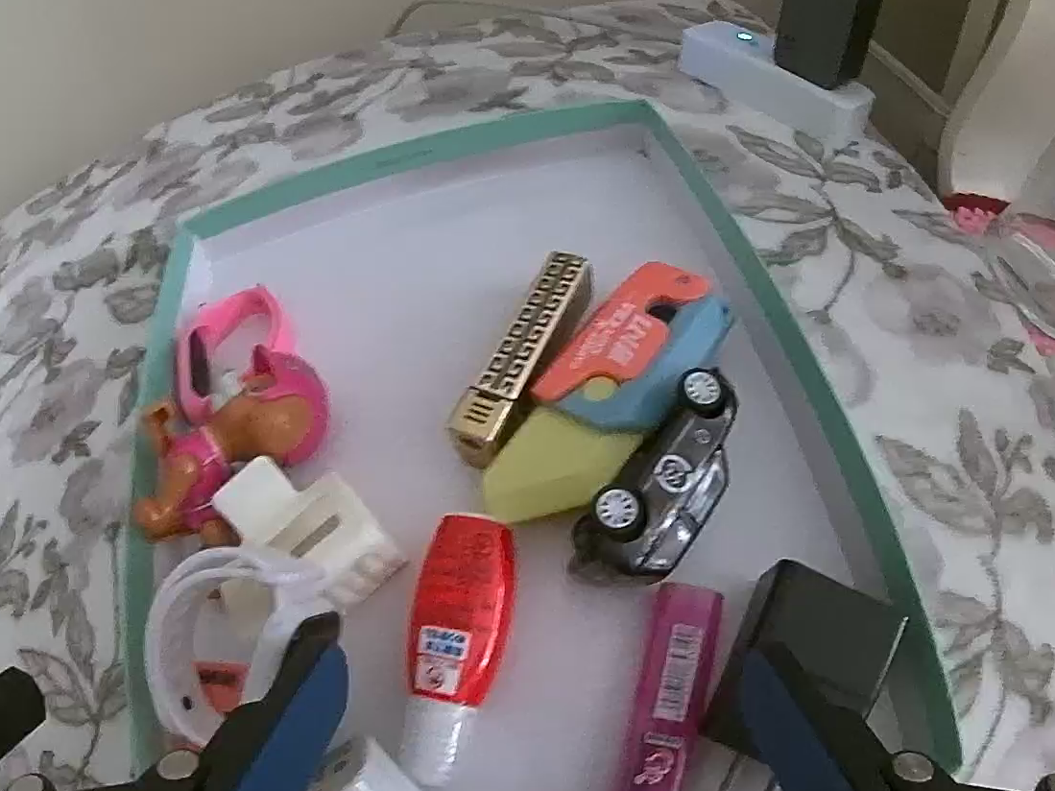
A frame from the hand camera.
How far does the black toy car at column 637, row 527 lie from the point of view of this shot?
a) 0.10 metres b) 0.15 metres
-> b) 0.15 metres
Need depth of the red glue bottle at column 462, row 605 from the camera.
a) 0.50 metres b) 0.15 metres c) 0.28 metres
-> b) 0.15 metres
